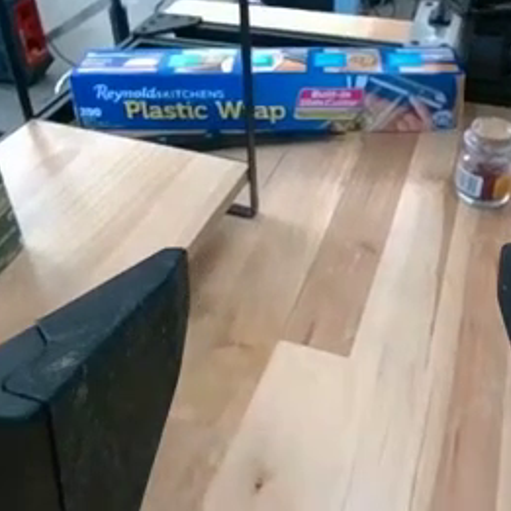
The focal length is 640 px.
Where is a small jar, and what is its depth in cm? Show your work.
Position in the image: (488, 165)
Endpoints: (488, 118), (488, 206)
Apparent size = 206 − 118 = 88 px
Real size ≈ 6.6 cm
Distance = focal length × real size / apparent size = 640 × 6.6 / 88 = 48.0 cm
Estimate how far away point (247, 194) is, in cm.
50.1
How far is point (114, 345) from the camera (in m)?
0.07
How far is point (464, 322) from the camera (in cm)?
38.8
